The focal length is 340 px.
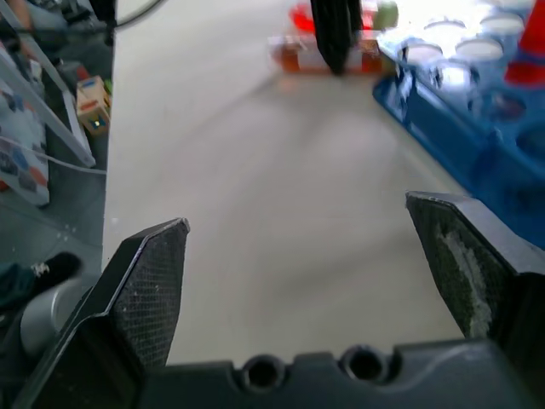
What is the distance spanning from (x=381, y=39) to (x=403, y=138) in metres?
0.071

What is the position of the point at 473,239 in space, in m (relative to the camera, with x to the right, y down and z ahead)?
(0.043, 0.007, 0.069)

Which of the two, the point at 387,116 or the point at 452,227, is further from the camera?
the point at 387,116

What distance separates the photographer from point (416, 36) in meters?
0.228

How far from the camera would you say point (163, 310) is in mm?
81

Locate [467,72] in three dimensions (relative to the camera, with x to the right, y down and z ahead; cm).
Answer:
(11.8, -7.8, 19.6)

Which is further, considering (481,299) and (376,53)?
(376,53)

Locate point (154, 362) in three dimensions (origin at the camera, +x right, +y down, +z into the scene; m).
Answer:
(-0.025, 0.034, 0.073)

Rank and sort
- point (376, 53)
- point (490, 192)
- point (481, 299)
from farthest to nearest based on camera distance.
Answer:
point (376, 53)
point (490, 192)
point (481, 299)

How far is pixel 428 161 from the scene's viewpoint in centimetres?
22.8

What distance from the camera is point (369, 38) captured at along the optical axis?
262 millimetres

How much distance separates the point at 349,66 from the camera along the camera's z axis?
27.4 centimetres

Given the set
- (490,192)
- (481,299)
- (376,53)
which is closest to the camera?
(481,299)

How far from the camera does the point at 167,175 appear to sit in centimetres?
25.1

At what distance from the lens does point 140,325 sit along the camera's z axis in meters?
0.069

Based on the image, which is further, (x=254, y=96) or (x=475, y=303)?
(x=254, y=96)

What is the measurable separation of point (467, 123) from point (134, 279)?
0.184m

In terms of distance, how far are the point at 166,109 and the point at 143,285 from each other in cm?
26.5

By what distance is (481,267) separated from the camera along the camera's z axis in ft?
0.220

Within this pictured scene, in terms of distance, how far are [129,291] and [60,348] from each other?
1.5 centimetres

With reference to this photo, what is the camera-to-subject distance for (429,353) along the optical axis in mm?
48

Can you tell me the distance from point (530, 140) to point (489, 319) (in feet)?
0.443

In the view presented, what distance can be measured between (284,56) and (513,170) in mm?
203
